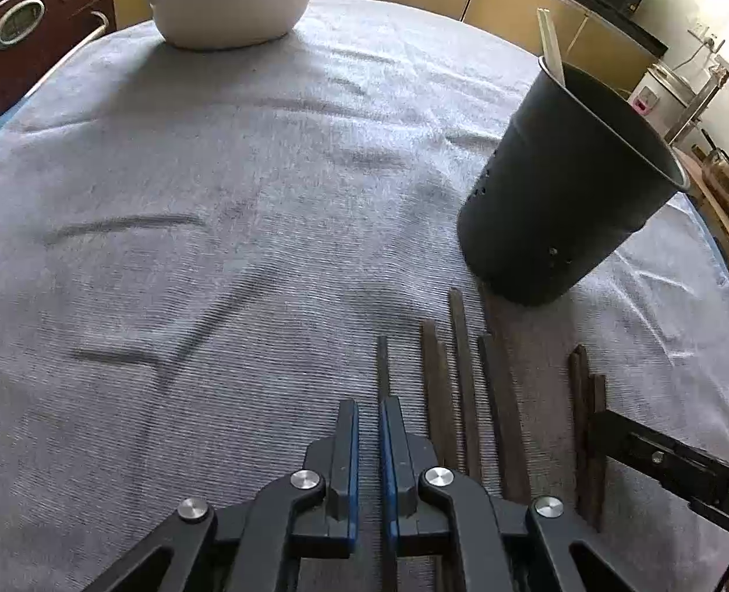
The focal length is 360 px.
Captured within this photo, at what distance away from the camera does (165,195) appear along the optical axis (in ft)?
0.53

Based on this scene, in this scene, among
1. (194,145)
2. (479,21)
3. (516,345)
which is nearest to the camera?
(516,345)

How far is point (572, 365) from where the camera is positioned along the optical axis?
16.0 centimetres

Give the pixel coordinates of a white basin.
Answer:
(229,0)

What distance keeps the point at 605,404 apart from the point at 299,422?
15.5 cm

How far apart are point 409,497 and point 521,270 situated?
11.9cm

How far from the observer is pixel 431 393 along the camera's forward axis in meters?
0.14

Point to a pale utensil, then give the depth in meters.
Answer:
[552, 46], 0.104 meters

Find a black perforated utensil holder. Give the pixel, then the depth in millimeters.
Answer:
(567,192), 113 millimeters

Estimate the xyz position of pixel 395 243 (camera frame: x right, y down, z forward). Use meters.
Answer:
(0.015, -0.026, 0.172)

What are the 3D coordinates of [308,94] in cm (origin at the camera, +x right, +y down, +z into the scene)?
(-4.0, -14.6, 22.7)

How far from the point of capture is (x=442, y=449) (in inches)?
5.05

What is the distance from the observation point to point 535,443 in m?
0.14

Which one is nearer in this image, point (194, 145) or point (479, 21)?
point (194, 145)

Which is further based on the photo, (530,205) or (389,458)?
(530,205)

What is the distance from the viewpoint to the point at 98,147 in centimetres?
17.0

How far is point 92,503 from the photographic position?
0.290 ft

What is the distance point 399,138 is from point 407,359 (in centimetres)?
14.8

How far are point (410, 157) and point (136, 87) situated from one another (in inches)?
8.90

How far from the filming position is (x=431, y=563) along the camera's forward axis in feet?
0.35

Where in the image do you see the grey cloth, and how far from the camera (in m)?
(188, 209), 0.159 m
